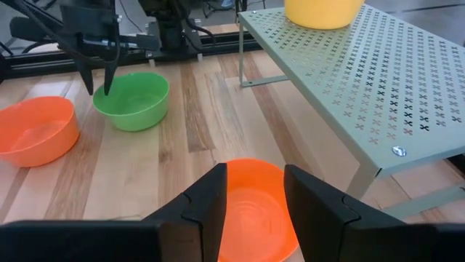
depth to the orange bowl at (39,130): 38 centimeters
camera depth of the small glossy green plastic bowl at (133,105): 42 centimeters
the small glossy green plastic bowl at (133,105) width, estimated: 11 centimeters
